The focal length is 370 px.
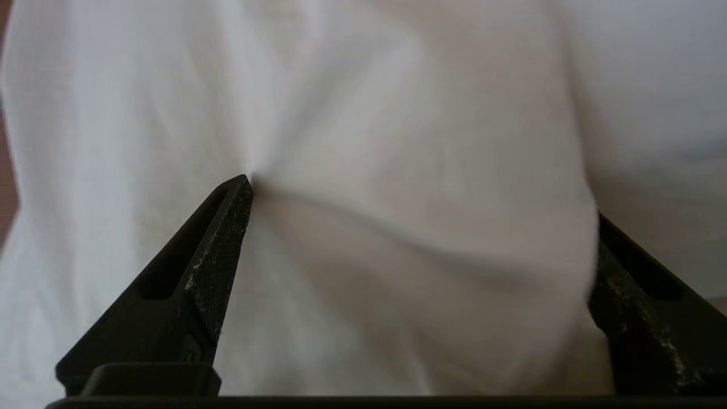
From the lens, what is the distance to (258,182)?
0.129 m

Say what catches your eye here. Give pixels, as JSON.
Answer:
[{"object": "duvet", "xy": [397, 114]}]
